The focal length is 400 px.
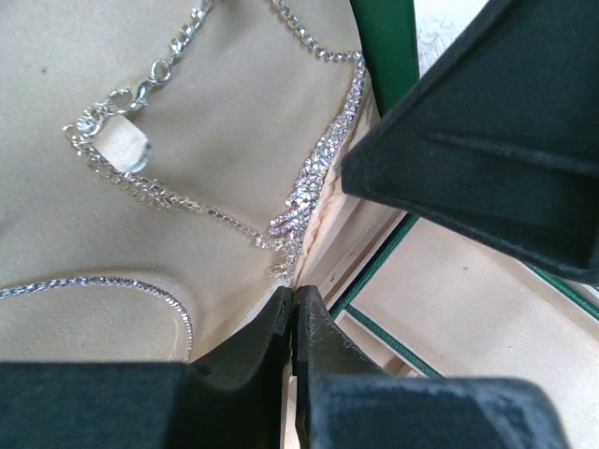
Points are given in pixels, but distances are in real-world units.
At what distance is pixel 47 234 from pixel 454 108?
0.099m

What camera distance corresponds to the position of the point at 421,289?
190 millimetres

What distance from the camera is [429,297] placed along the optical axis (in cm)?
18.9

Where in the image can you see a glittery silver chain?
(323, 168)

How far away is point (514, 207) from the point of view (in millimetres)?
98

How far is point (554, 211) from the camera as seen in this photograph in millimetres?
91

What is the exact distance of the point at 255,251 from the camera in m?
0.136

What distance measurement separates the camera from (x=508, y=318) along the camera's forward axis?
183 mm

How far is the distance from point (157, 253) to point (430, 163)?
3.09 inches

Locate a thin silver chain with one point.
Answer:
[59,285]

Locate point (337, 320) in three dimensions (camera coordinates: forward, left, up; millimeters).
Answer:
(176, -17, -42)

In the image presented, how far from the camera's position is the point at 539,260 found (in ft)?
0.288

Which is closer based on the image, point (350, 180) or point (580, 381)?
point (350, 180)

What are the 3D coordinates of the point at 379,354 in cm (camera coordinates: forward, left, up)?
(18.0, -3.6, -5.9)

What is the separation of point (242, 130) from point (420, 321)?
0.127 metres

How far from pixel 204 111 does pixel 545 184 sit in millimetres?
84

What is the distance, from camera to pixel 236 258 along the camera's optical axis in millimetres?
131

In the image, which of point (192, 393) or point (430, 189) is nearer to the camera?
point (192, 393)

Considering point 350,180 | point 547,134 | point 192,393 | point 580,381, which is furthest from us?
point 580,381

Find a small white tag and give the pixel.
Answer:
[126, 145]
